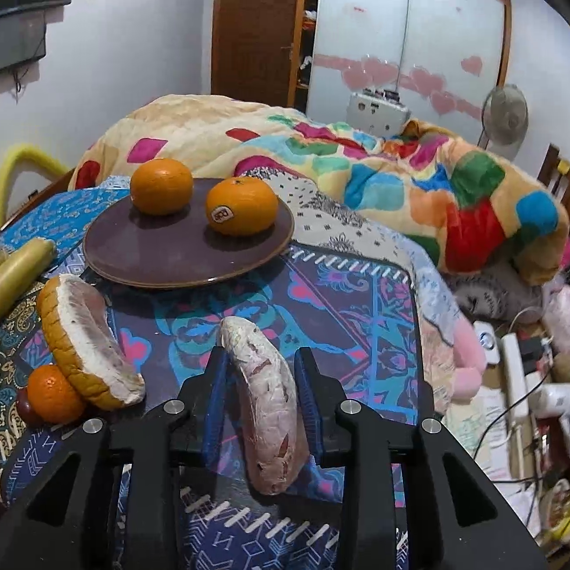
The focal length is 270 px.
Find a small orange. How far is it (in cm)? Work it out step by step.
Pixel: (240, 206)
Opposite edges: (205, 206), (278, 206)
Size in the image = 278 - 205 = 73 px
Real size: about 6.0 cm
Depth = focal length * real size / size in the image = 270 * 6.0 / 73 = 22.2 cm
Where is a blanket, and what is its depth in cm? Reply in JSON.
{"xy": [457, 198], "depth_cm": 45.2}
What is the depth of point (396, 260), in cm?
23.4
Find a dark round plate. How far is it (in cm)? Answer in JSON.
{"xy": [133, 248], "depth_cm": 22.4}
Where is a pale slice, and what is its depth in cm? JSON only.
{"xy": [87, 353], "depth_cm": 11.2}
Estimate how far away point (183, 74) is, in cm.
178.8
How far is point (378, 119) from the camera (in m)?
1.24
